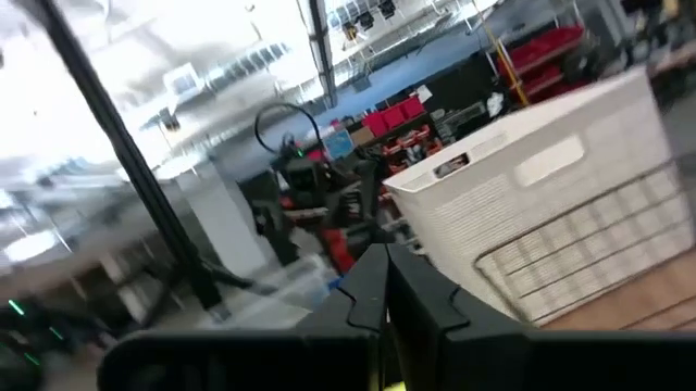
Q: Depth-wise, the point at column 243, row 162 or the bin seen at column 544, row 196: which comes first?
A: The bin seen at column 544, row 196
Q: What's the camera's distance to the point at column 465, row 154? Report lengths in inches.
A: 28.9 in
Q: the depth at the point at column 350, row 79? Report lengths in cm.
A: 494.0 cm
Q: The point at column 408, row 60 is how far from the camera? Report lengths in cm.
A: 493.4 cm
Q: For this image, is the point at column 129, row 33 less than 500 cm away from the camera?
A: Yes
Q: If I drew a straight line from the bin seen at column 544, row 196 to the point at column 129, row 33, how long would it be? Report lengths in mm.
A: 3895 mm
